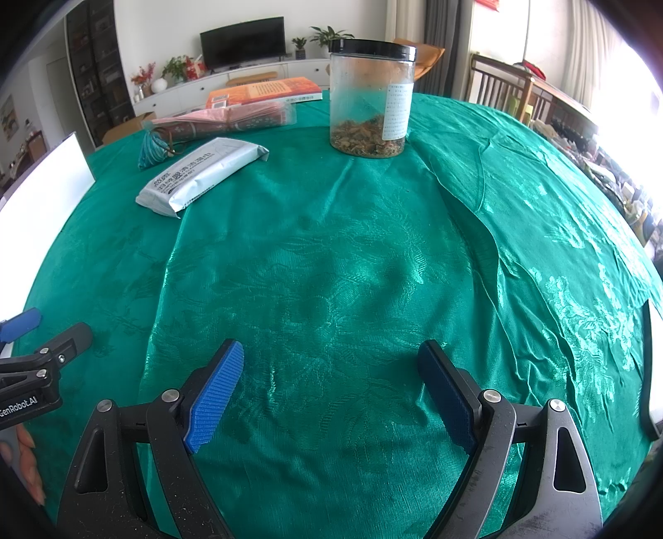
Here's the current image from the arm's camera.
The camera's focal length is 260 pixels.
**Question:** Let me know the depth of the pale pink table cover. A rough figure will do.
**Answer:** I can't see the pale pink table cover here.

